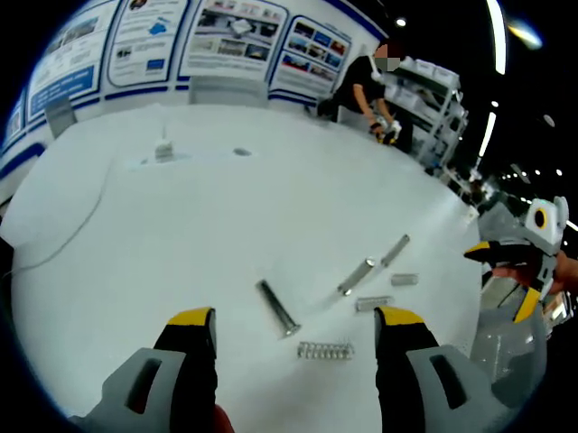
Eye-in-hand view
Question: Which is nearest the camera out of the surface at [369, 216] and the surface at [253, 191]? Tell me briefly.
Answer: The surface at [253, 191] is closest.

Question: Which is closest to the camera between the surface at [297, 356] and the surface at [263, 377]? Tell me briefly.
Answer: the surface at [263, 377]

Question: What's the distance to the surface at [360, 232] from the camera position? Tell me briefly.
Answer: It's about 30 cm away.

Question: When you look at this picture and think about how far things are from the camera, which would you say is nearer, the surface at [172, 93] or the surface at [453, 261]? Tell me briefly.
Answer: Should be the surface at [453, 261].

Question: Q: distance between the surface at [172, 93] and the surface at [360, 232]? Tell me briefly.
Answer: The distance is about 201 cm.

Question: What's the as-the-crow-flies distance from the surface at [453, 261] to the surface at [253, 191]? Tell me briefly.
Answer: They're about 48 cm apart.

